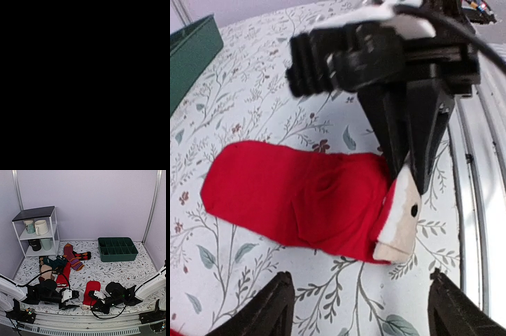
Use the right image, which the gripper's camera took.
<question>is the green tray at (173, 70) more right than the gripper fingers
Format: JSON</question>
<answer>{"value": false}</answer>
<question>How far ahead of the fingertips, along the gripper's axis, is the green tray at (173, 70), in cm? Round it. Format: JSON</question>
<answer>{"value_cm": 28}</answer>
